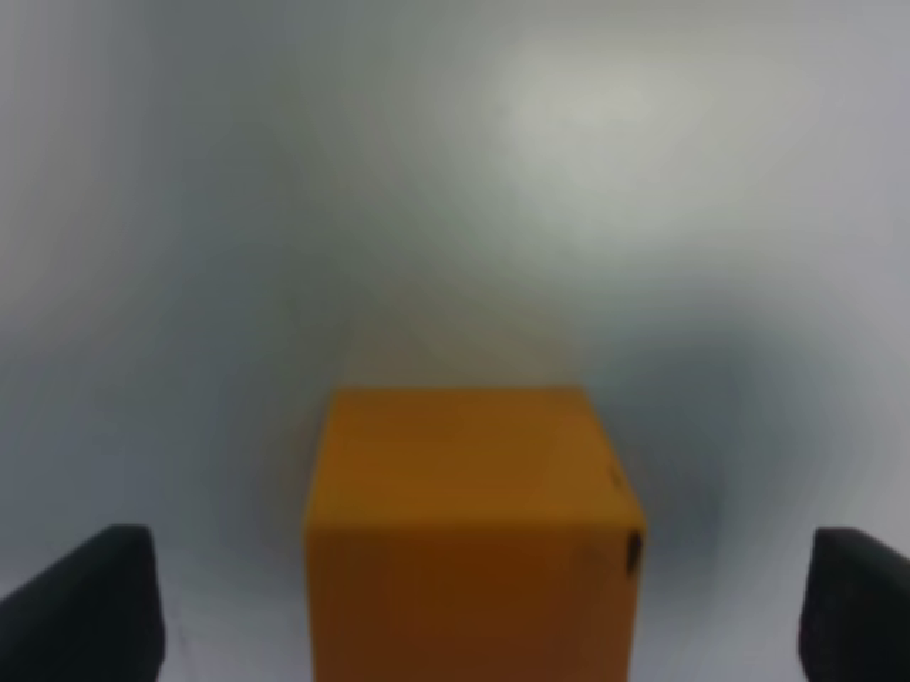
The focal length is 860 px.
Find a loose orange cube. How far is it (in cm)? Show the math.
Position in the image: (471, 524)
Edge pixels: (304, 534), (644, 534)
Span in the image = 644 − 304 = 340 px
Actual span ≈ 4.3 cm
Depth = focal length × actual span ÷ span in the image = 860 × 4.3 ÷ 340 = 10.9 cm
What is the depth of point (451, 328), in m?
0.15
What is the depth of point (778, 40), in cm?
13.1
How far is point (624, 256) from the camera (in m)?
0.14
